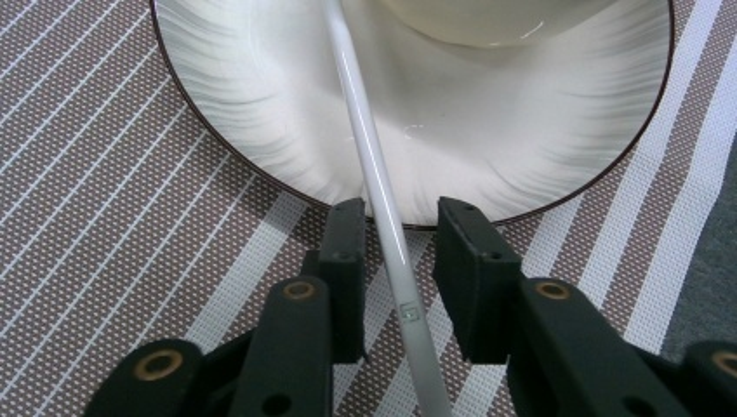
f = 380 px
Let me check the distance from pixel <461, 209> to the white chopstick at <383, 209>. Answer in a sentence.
Between pixel <461, 209> and the white chopstick at <383, 209>, the distance is 19 mm.
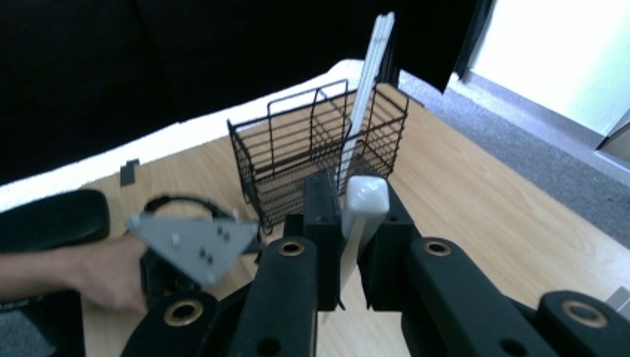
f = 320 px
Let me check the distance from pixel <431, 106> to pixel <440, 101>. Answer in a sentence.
Between pixel <431, 106> and pixel <440, 101>, the distance is 76 mm.
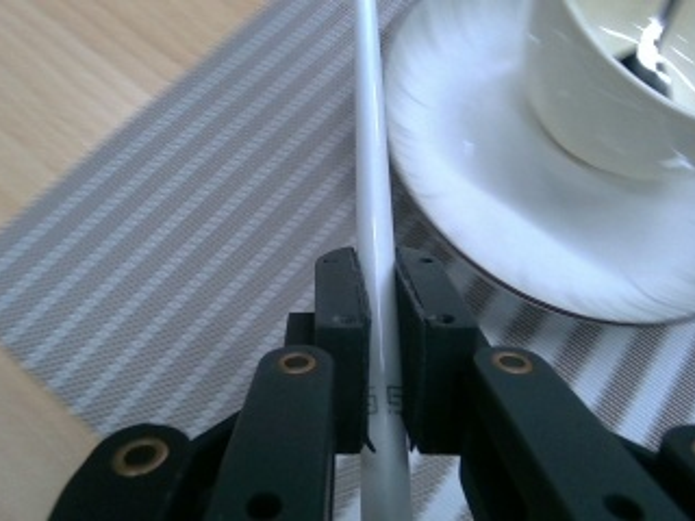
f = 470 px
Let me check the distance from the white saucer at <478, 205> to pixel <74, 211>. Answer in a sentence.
Between the white saucer at <478, 205> and pixel <74, 211>, the distance is 170 mm.
